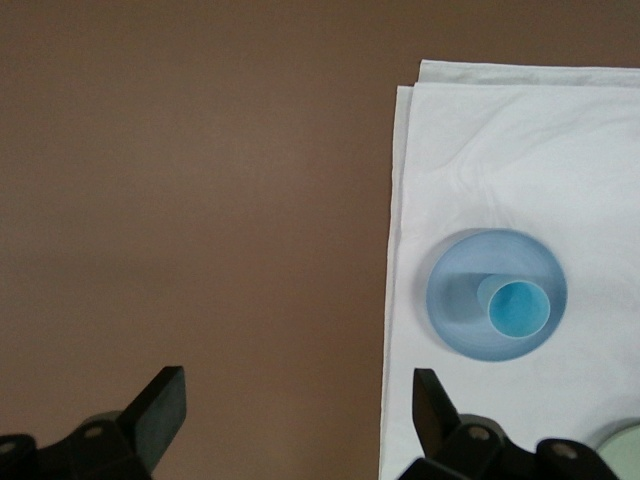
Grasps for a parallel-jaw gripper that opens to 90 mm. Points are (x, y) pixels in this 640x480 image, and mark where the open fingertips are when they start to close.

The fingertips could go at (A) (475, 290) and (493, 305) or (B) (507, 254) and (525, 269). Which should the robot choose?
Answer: A

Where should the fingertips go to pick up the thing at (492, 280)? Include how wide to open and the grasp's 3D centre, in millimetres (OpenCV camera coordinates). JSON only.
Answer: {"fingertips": [[468, 309], [509, 272]], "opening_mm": 74, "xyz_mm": [224, 63, 522]}

